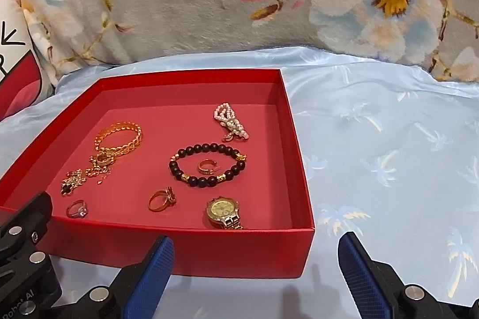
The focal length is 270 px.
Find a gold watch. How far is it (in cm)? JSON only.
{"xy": [221, 210], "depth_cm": 18.8}
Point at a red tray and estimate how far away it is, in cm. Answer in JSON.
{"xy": [172, 106], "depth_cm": 33.7}
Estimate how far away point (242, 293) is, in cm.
15.2
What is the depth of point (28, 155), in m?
0.186
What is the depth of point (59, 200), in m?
0.204
